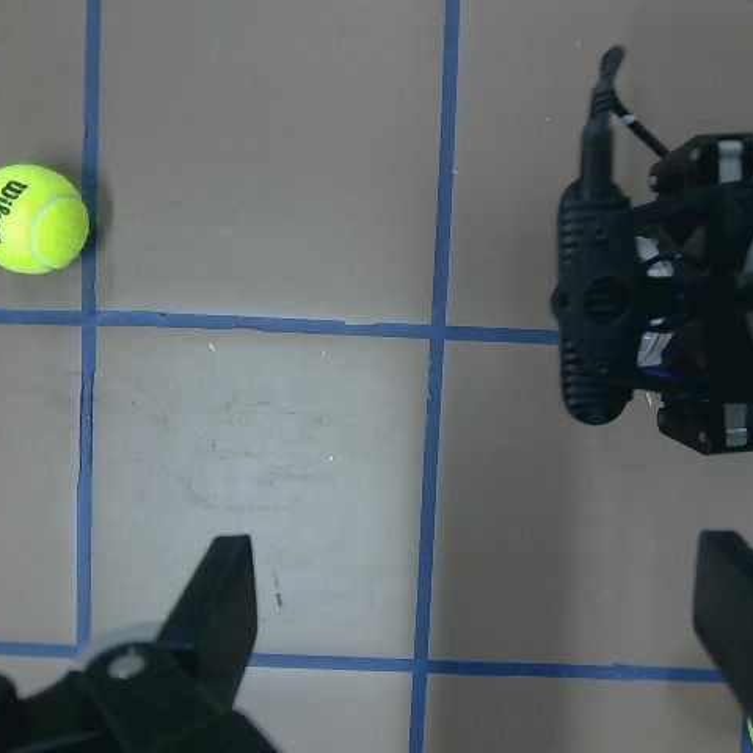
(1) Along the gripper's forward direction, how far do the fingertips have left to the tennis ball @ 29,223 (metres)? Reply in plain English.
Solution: The fingertips would draw level with the tennis ball @ 29,223 after a forward move of 0.295 m.
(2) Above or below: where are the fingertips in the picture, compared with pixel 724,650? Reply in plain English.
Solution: In the picture, the fingertips are above pixel 724,650.
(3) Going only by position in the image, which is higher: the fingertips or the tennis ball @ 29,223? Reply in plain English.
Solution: In the image, the tennis ball @ 29,223 appears higher than the fingertips.
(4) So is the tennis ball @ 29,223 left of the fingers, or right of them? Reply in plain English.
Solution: Relative to the end effector, the tennis ball @ 29,223 falls on the left.
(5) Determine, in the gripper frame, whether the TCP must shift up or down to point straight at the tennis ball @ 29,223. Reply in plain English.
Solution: In the tool frame, pointing straight at the tennis ball @ 29,223 requires the gripper to move up.
